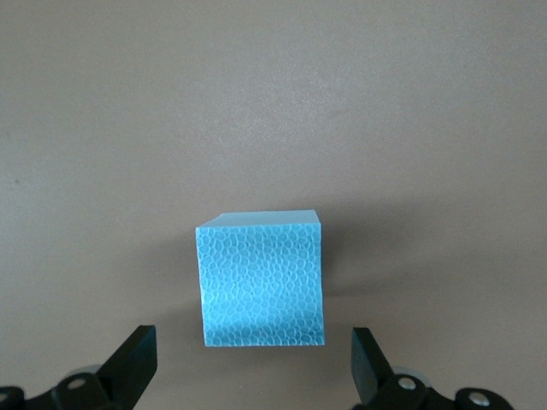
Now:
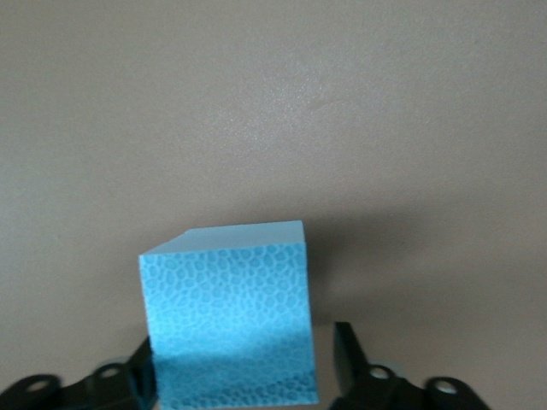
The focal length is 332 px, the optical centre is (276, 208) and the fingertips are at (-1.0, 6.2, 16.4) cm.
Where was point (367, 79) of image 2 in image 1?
[376, 94]
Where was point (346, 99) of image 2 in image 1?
[358, 110]
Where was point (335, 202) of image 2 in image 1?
[347, 194]
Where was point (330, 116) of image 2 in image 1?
[345, 124]
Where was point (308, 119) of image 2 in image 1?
[328, 125]
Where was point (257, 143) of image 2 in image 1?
[285, 145]
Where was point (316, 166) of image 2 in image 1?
[333, 164]
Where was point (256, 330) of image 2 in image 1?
[280, 288]
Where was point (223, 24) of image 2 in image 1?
[260, 47]
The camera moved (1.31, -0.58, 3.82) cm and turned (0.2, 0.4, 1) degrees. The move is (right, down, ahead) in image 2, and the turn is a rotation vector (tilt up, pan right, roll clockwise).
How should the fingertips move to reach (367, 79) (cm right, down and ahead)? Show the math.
Match in image 1: (376, 94)
Lens distortion: small
Without the rotation = (376, 94) rotated by (-0.2, -0.4, -1) degrees = (371, 94)
Shift in y = 94 - 79 = 15 px
Pixels from centre = 94 - 208 = -114 px
Depth = (focal length × move down - pixels from centre × move ahead) / shift = (332 × (-0.58) - (-114) × 3.82) / 15 = (-192.56 - (-435.48)) / 15 = 242.92 / 15 = 16.2 cm
Right of the camera = (x - centre x) × depth / focal length = (367 - 276) × 16.2 / 332 = 4.4 cm
Down from the camera = (y - centre y) × depth / focal length = (79 - 208) × 16.2 / 332 = -6.3 cm
Offset = (right, down, depth) - fingertips = (4.4, -6.3, 16.2) - (-1.0, 6.2, 16.4) = (5.4, -12.5, -0.2) cm
Between the fingers? no
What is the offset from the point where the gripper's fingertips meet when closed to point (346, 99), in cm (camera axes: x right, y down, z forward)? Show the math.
Match in image 1: (358, 110)
Lens distortion: small
Without the rotation = (358, 110) rotated by (-0.2, -0.4, -1) degrees = (354, 110)
Shift in y = 110 - 99 = 11 px
Pixels from centre = 110 - 208 = -98 px
Depth = (focal length × move down - pixels from centre × move ahead) / shift = (332 × (-0.58) - (-98) × 3.82) / 11 = (-192.56 - (-374.36)) / 11 = 181.8 / 11 = 16.5 cm
Right of the camera = (x - centre x) × depth / focal length = (346 - 276) × 16.5 / 332 = 3.5 cm
Down from the camera = (y - centre y) × depth / focal length = (99 - 208) × 16.5 / 332 = -5.4 cm
Offset = (right, down, depth) - fingertips = (3.5, -5.4, 16.5) - (-1.0, 6.2, 16.4) = (4.5, -11.6, 0.1) cm
Between the fingers? no
